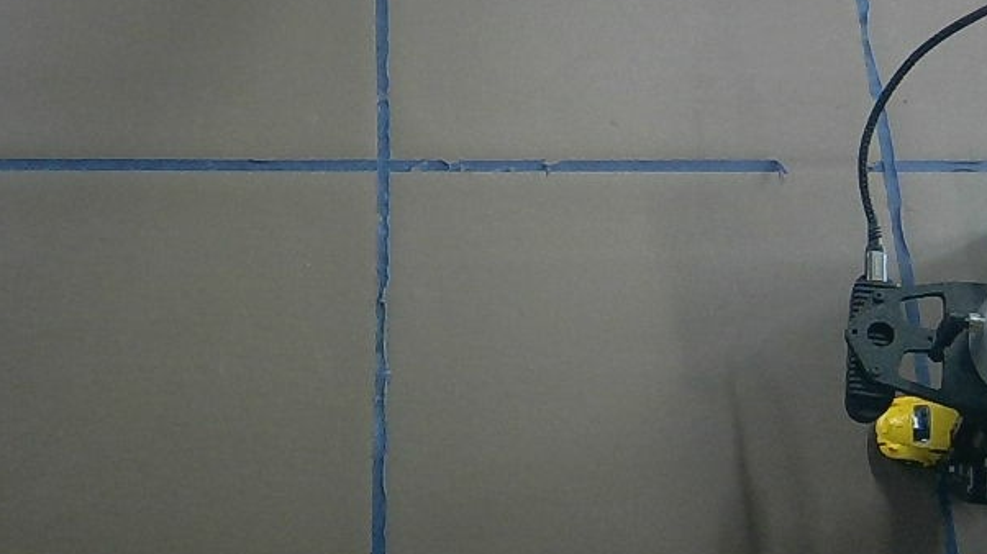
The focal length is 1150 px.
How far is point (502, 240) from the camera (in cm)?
88.0
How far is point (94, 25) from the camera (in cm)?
93.9
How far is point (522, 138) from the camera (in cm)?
90.5
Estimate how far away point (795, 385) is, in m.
0.836
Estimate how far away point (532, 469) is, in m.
0.816
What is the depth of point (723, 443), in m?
0.823
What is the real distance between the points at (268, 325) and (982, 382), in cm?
47.6
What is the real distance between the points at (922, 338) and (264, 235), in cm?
46.6
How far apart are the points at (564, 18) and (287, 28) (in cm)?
22.8
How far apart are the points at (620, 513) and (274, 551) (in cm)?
24.2
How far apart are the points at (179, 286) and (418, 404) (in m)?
0.201
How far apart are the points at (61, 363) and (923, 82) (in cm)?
71.4
